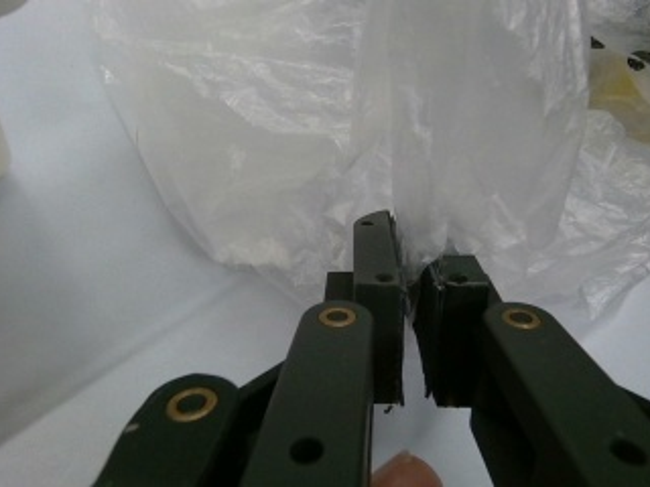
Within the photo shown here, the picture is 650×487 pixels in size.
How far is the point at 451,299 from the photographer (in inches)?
3.02

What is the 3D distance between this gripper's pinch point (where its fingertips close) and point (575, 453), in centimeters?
6.9

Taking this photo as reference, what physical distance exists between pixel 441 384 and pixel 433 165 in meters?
0.04

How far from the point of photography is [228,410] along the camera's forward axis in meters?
0.06

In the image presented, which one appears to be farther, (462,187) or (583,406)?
(462,187)

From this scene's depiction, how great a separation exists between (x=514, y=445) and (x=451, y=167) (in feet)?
0.17

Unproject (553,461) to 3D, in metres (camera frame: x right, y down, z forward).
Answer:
(0.026, 0.025, 0.049)

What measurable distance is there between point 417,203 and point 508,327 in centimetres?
3.4

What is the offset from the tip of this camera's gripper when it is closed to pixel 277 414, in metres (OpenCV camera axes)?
(-0.024, 0.018, -0.058)

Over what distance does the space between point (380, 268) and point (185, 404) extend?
1.60 inches

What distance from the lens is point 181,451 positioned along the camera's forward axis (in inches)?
1.94

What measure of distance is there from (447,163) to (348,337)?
0.04 m

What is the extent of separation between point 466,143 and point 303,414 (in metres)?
0.06

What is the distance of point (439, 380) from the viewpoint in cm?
8.2

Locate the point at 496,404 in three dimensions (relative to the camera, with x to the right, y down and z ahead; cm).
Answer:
(2.8, 2.6, 7.0)

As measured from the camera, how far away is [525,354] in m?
0.06

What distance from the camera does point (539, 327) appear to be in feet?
0.22

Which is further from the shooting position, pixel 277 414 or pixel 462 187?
pixel 462 187

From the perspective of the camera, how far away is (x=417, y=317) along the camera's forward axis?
3.60 inches

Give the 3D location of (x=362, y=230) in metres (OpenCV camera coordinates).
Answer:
(0.008, -0.003, 0.097)

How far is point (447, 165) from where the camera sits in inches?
3.52

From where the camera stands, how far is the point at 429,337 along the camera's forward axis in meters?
0.08

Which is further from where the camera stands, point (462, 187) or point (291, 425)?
point (462, 187)
